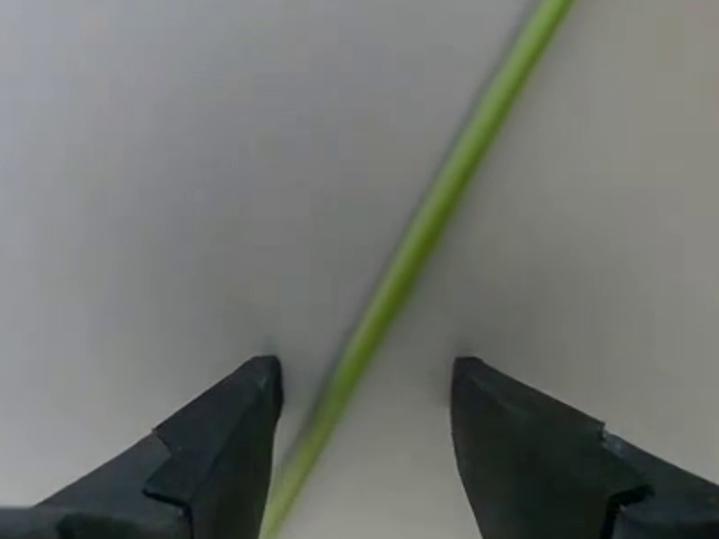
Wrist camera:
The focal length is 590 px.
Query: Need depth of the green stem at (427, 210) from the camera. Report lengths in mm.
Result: approximately 100 millimeters
